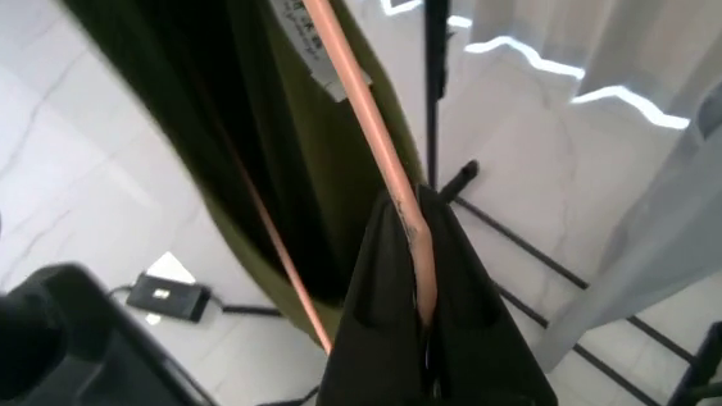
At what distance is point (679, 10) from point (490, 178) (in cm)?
62.0

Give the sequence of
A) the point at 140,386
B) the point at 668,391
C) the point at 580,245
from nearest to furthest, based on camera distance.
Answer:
the point at 140,386
the point at 668,391
the point at 580,245

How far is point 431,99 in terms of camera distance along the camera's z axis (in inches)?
30.84

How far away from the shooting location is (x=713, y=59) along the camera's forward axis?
1024mm

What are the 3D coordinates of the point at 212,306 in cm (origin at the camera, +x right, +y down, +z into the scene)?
(-40.3, 28.3, 113.2)

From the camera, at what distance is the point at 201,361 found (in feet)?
3.509

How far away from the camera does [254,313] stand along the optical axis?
3.637ft

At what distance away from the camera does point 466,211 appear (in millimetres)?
1179

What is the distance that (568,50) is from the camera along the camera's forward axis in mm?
1303

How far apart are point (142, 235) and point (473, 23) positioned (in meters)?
1.277

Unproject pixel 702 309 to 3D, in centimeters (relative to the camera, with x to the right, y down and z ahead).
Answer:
(82.7, 25.8, 96.2)

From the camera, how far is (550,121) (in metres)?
1.287

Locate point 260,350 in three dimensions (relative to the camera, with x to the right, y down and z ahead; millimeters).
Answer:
(-256, 379, 1063)

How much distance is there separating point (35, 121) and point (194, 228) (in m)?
0.875

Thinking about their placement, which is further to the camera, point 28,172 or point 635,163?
point 28,172

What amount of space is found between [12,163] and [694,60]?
7.122ft

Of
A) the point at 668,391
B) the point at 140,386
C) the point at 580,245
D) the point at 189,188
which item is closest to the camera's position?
the point at 140,386

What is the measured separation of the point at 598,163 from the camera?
1195 millimetres

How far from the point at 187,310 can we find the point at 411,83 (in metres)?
0.999

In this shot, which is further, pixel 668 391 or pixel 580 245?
pixel 580 245

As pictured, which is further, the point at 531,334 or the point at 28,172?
the point at 28,172

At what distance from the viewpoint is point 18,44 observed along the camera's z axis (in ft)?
5.960

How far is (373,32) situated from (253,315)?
1.118 metres
